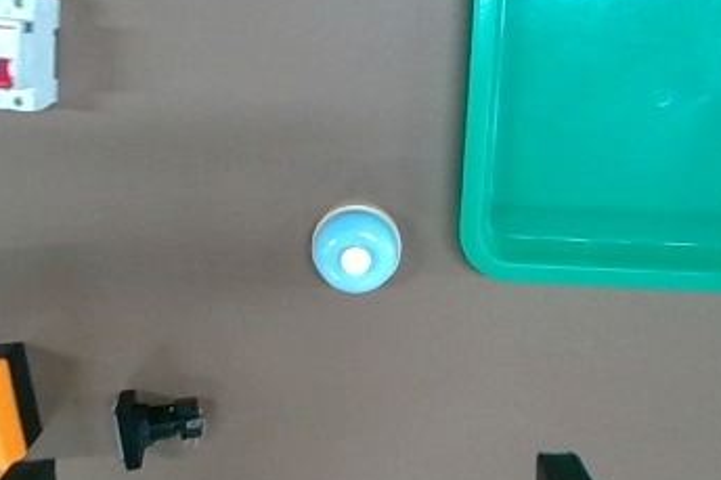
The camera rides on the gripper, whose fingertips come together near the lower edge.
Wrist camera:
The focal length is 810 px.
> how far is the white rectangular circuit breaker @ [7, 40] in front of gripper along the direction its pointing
Something like 363mm.
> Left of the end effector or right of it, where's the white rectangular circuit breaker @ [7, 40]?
Left, judging by the image.
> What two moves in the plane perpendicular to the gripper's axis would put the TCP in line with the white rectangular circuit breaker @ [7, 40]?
The gripper should go 203mm to the left and 104mm up.
